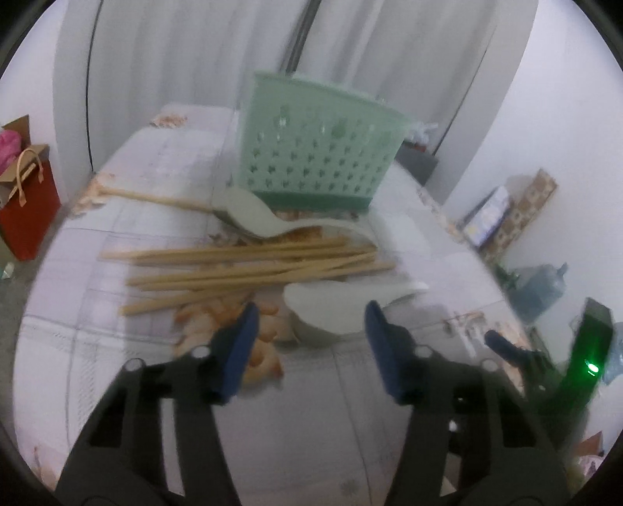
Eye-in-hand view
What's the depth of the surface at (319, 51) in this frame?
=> Maybe 29.7 in.
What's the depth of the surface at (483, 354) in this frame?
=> Maybe 8.5 in.
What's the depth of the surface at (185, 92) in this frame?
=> Maybe 31.3 in.
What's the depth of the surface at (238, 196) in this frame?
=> Maybe 9.4 in.
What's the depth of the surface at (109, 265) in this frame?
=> Maybe 6.2 in.
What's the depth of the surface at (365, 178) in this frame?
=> Maybe 12.3 in.
